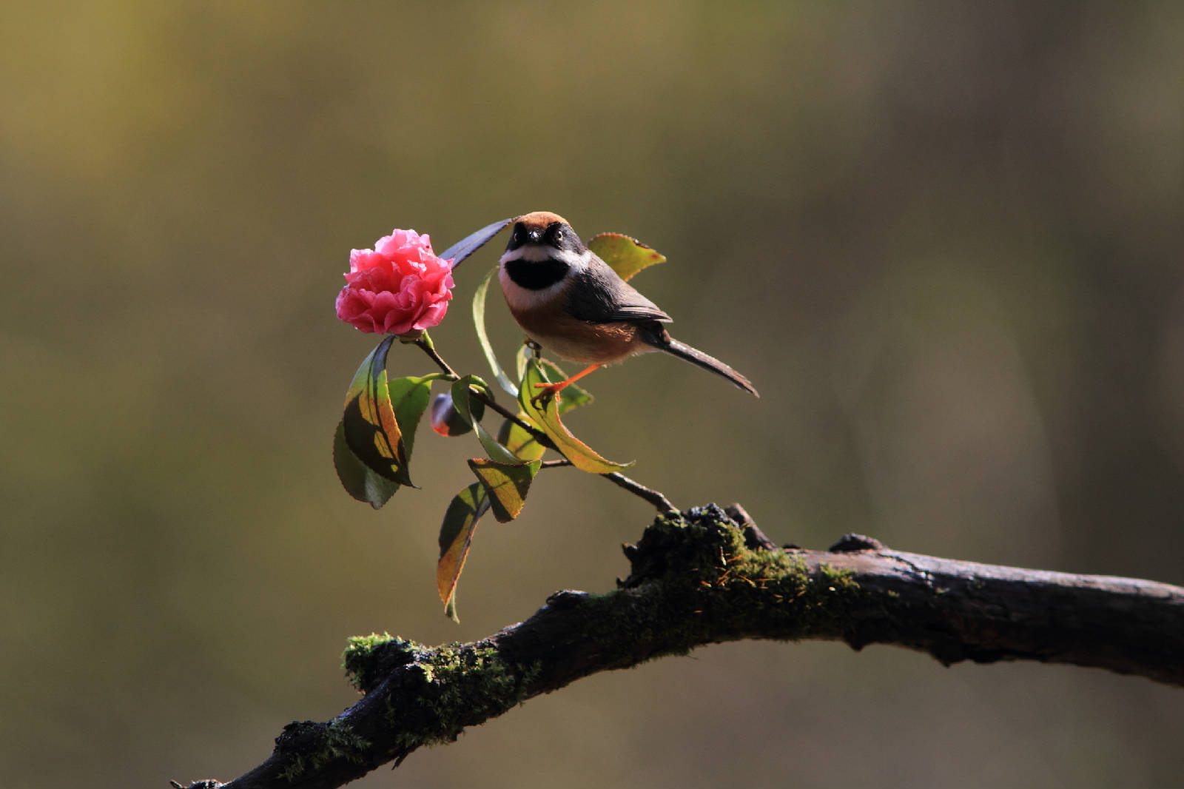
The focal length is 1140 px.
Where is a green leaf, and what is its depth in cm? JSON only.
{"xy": [376, 420], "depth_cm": 31.0}
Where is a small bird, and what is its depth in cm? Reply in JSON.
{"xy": [583, 303], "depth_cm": 36.1}
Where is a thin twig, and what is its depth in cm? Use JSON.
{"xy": [545, 440], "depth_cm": 34.8}
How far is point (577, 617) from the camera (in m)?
0.34
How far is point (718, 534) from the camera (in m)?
0.35
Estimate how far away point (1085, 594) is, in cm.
36.4
